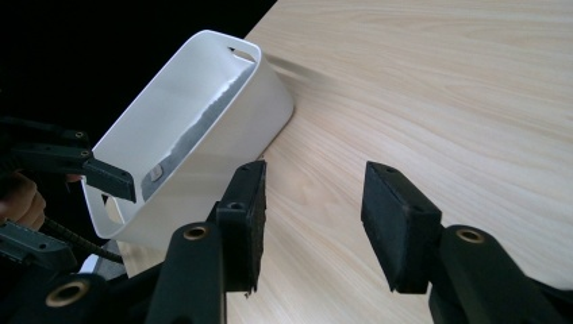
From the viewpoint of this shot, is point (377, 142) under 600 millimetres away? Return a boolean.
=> true
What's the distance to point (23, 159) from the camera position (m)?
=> 0.205 metres
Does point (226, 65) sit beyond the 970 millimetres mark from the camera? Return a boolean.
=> false
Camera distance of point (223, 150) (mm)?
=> 330 millimetres
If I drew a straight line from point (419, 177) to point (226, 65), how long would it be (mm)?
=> 341 millimetres
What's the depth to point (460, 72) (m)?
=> 0.297 metres
